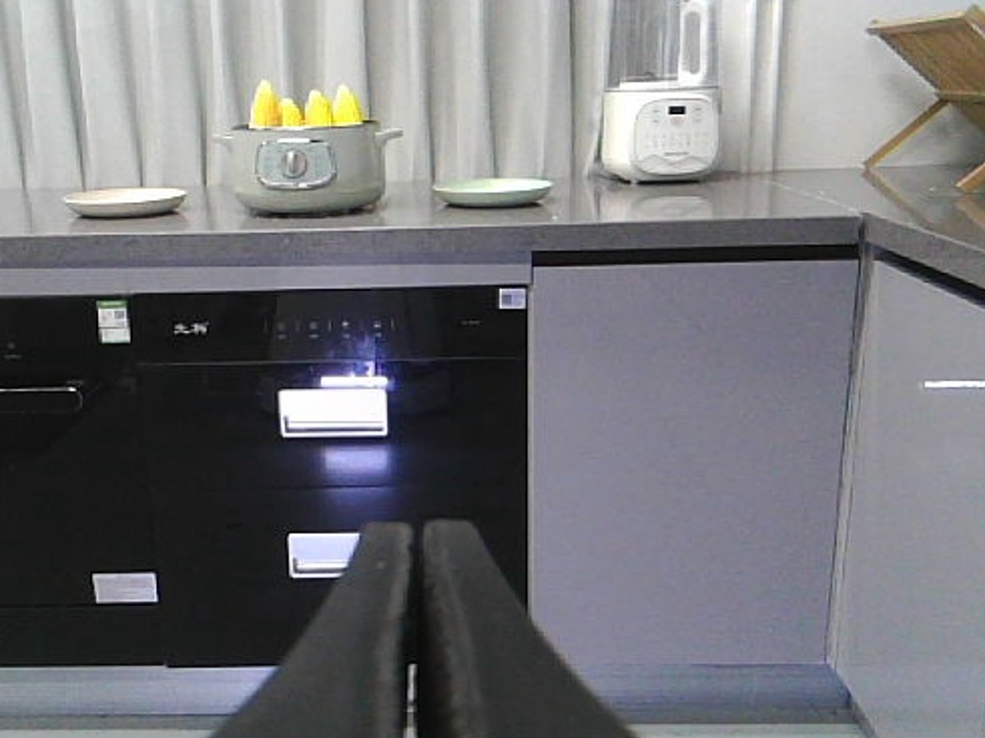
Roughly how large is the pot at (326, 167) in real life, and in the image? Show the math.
Physical span ≈ 23.9 cm
Edge pixels: (229, 172), (381, 165)
Apparent span = √((381 - 229)² + (172 - 165)²) = 152 px
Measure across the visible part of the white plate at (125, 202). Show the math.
Physical span ≈ 17.5 cm
Edge pixels: (69, 205), (183, 199)
Apparent span = √((183 - 69)² + (205 - 199)²) = 114 px
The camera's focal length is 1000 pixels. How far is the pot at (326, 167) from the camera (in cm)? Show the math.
Depth = focal length · physical span / apparent span = 1000 · 23.9 / 152 = 157.2 cm
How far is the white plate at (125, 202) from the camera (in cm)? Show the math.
Depth = focal length · physical span / apparent span = 1000 · 17.5 / 114 = 153.5 cm
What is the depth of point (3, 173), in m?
2.08
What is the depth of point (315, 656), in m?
0.09
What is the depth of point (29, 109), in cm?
204.7
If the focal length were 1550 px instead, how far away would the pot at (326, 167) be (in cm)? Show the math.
Depth = focal length · physical span / apparent span = 1550 · 23.9 / 152 = 243.7 cm
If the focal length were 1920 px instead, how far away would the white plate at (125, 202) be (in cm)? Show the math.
Depth = focal length · physical span / apparent span = 1920 · 17.5 / 114 = 294.7 cm
